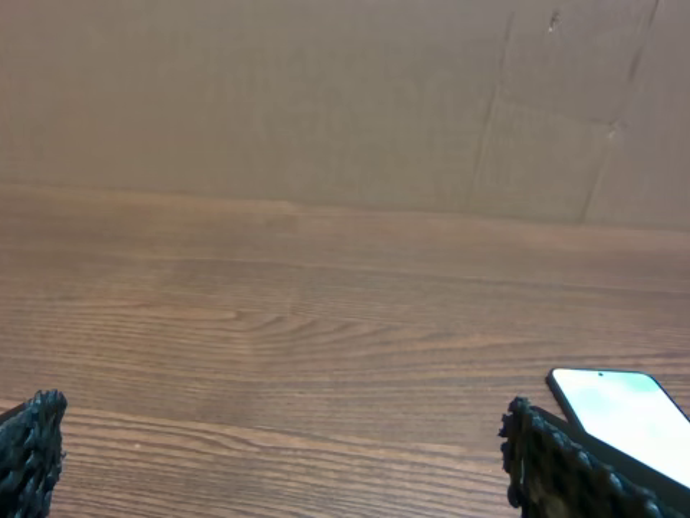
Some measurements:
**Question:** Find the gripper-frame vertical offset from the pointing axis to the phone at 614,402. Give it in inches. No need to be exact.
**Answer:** down: 6

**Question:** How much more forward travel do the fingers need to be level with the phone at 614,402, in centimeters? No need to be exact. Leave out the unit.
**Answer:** 17

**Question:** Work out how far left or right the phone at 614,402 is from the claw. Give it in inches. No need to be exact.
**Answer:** right: 9

